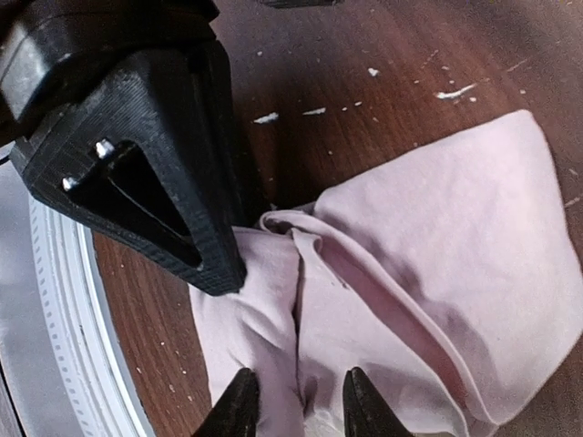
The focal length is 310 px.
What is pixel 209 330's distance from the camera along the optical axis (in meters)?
0.106

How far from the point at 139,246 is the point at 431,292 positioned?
0.098m

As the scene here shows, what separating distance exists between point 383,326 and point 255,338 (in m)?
0.043

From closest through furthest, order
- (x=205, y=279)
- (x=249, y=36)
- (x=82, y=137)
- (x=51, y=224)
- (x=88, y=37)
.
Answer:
(x=88, y=37), (x=82, y=137), (x=205, y=279), (x=249, y=36), (x=51, y=224)

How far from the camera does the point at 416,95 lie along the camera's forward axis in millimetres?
105

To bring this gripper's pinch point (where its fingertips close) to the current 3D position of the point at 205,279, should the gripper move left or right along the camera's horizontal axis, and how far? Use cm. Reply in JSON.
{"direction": "left", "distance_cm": 3.2}

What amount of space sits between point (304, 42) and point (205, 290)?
11.4 centimetres

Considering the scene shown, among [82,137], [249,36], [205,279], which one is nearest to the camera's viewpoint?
[82,137]

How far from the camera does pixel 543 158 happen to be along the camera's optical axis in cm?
8.2

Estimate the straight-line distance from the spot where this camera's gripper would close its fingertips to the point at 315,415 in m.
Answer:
0.023

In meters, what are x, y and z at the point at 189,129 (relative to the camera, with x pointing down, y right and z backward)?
(-0.022, -0.026, -0.072)

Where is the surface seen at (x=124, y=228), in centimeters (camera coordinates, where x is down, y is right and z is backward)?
(0.4, -5.5, -8.9)

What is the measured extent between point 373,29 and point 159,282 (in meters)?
0.165

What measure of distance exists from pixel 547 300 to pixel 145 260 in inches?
7.53

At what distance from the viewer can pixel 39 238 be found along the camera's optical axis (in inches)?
9.50

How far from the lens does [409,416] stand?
0.278ft

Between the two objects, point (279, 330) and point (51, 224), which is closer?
point (279, 330)

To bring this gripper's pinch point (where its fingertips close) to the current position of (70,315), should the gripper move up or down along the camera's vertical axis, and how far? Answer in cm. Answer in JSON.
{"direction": "down", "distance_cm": 3.0}

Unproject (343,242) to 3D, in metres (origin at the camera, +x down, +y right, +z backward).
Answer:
(0.009, 0.016, -0.101)

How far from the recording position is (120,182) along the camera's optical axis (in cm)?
9.0

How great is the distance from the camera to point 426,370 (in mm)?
86

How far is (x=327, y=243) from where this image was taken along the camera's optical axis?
105 millimetres

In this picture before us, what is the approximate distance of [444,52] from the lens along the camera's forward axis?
100mm

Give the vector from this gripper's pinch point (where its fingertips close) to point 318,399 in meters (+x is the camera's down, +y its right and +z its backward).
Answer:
(0.012, 0.007, -0.007)

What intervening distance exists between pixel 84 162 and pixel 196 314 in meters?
0.069

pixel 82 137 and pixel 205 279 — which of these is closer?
pixel 82 137

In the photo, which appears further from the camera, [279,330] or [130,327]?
[130,327]
